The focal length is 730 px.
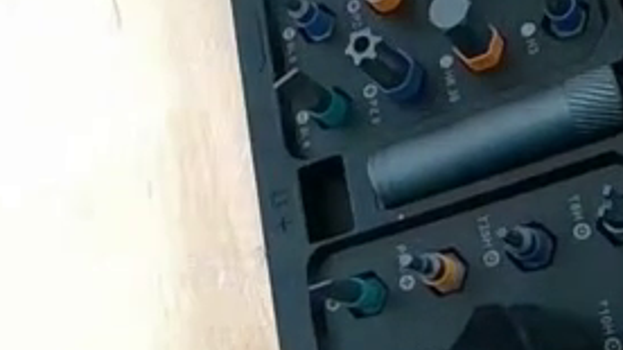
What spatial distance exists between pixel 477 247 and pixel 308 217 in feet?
0.105

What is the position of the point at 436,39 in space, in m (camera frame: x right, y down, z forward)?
(0.022, -0.023, 0.127)

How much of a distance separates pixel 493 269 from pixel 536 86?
3.0cm

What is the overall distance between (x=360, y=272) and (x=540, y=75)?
0.044 metres

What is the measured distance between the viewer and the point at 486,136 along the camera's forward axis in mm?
113

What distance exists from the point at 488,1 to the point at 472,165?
0.030m

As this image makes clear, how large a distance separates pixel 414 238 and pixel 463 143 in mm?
18

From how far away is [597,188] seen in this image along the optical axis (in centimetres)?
10.5

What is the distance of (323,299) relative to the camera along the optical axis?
124 millimetres

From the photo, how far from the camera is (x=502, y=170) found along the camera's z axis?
11.3 cm

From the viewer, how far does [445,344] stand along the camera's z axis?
0.113 metres

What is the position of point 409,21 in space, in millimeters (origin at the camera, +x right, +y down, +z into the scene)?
(18, -27, 130)

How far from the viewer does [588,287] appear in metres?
0.102

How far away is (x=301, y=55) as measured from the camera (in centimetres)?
14.1

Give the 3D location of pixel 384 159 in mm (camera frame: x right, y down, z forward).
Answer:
(13, -3, 121)

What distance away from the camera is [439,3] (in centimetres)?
12.1

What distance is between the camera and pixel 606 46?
0.109 metres

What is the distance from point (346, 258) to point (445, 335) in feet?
0.073
